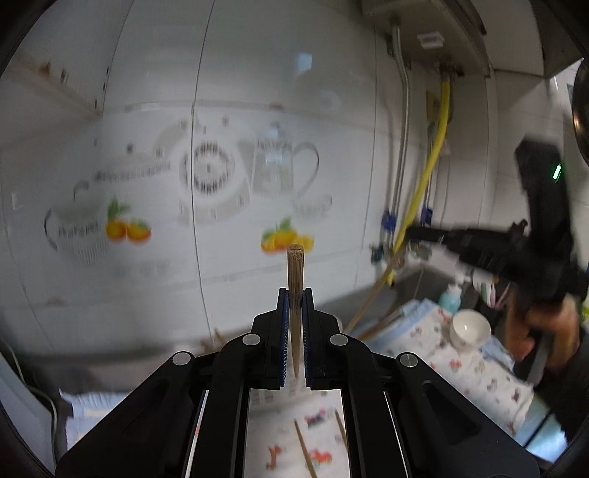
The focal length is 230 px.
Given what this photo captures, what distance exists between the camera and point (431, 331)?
50.5 cm

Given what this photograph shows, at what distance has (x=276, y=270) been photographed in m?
0.38

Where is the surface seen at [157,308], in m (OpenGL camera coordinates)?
(-0.209, -0.105, -0.283)

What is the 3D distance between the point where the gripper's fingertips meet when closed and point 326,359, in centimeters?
5.7

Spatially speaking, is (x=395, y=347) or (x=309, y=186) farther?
(x=395, y=347)

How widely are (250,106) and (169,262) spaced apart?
0.24 metres

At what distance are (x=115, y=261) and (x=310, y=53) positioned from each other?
1.390ft

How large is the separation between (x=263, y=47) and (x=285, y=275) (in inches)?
14.71

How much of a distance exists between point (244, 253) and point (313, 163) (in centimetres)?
17.7

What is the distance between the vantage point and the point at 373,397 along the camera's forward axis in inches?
1.99

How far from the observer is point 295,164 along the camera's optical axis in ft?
1.09

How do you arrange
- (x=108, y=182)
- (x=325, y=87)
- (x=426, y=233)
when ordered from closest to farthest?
(x=426, y=233) < (x=108, y=182) < (x=325, y=87)

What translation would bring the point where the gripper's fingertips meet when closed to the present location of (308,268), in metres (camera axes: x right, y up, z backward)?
(0.022, -0.022, -0.283)

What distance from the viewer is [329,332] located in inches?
3.52

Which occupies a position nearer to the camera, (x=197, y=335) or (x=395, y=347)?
(x=197, y=335)

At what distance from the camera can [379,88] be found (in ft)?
1.21

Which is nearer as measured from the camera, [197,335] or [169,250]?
[169,250]

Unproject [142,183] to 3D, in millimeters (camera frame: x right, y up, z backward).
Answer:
(-189, 67, -227)

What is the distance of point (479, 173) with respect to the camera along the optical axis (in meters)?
0.46

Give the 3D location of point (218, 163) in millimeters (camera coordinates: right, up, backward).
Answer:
(-101, 97, -273)

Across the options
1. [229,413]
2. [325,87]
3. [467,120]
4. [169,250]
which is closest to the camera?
[229,413]

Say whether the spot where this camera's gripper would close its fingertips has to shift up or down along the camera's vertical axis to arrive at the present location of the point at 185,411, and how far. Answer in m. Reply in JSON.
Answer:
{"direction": "down", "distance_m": 0.019}

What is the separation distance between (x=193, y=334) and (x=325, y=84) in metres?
0.47

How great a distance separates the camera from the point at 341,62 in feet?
1.01

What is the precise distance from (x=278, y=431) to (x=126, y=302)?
0.32m

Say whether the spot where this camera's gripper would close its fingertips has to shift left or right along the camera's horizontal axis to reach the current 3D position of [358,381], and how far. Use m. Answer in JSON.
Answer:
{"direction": "right", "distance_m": 0.019}

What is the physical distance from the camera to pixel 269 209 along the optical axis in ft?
1.10
